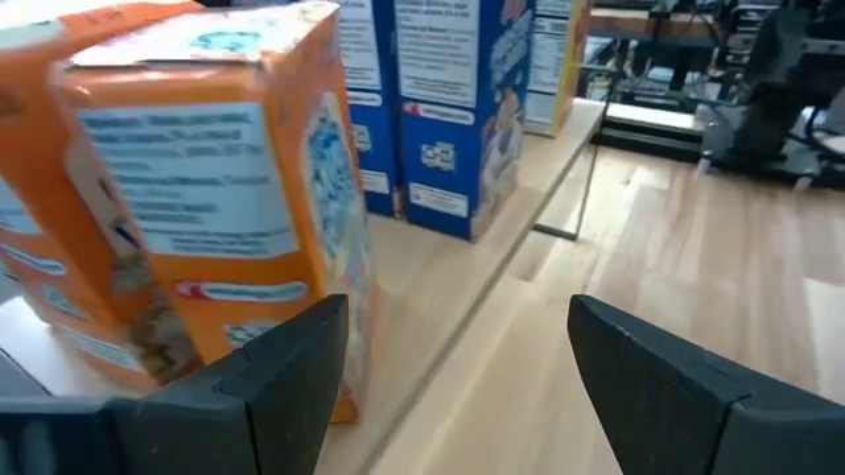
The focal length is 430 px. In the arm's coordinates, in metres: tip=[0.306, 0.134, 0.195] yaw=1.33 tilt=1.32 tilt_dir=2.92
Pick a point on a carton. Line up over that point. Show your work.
Carton: at (71, 256)
Spot straight below the gripper: below the picture
Offset right in the picture ≈ -0.108 m
Offset up in the picture ≈ 0.015 m
Picture right, in the arm's axes = (cos(yaw), sin(yaw)) = (cos(1.33), sin(1.33)) = (0.238, 0.971)
Picture up, in the arm's axes = (-sin(yaw), cos(yaw)) = (-0.971, 0.238)
Move = offset right × picture right + offset up × picture up = -0.108 × (0.238, 0.971) + 0.015 × (-0.971, 0.238) = (-0.040, -0.101) m
New position = tip + move = (0.306, 0.134) + (-0.040, -0.101) = (0.266, 0.033) m
Length of the move = √((-0.040)² + (-0.101)²) = 0.109 m
Already lined up (within 0.02 m)? 0.109 ≥ 0.02, so no
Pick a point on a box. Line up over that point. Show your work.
Box: at (465, 38)
Spot straight below the gripper: below the picture
Offset right in the picture ≈ 0.007 m
Offset up in the picture ≈ 0.102 m
Picture right, in the arm's axes = (cos(yaw), sin(yaw)) = (cos(1.33), sin(1.33)) = (0.238, 0.971)
Picture up, in the arm's axes = (-sin(yaw), cos(yaw)) = (-0.971, 0.238)
Move = offset right × picture right + offset up × picture up = 0.007 × (0.238, 0.971) + 0.102 × (-0.971, 0.238) = (-0.097, 0.031) m
New position = tip + move = (0.306, 0.134) + (-0.097, 0.031) = (0.209, 0.165) m
Length of the move = √((-0.097)² + 0.031²) = 0.102 m
Already lined up (within 0.02 m)? 0.102 ≥ 0.02, so no
